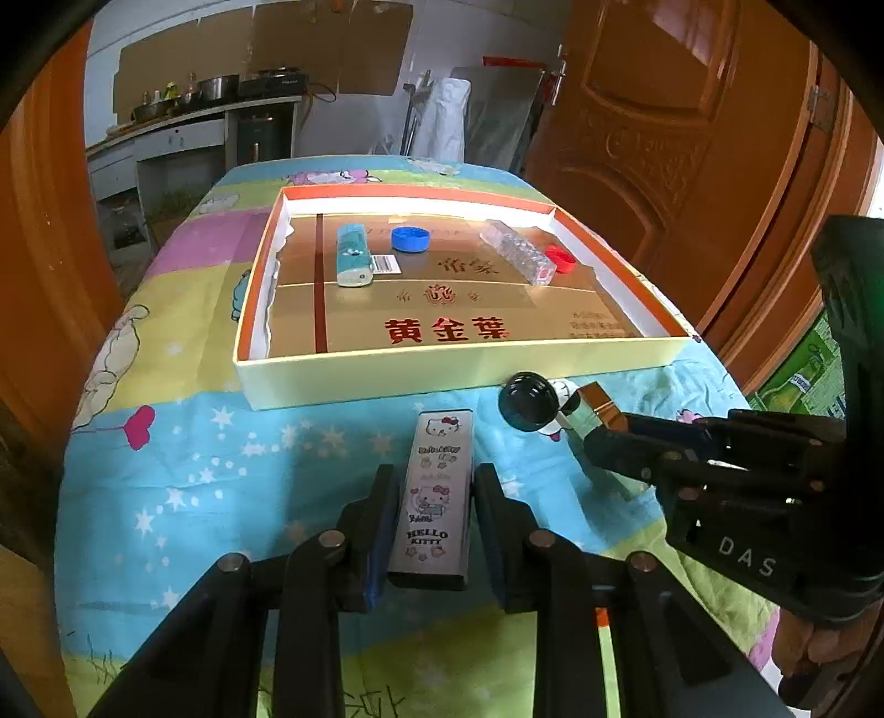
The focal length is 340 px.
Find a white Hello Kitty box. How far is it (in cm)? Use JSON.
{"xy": [431, 544], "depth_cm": 9.6}
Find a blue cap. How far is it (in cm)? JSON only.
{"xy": [403, 238], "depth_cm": 23.5}
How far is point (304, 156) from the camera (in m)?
1.476
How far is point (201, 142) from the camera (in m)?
0.919
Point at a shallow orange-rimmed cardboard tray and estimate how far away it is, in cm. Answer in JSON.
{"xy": [311, 340], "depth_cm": 17.4}
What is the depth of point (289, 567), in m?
0.064
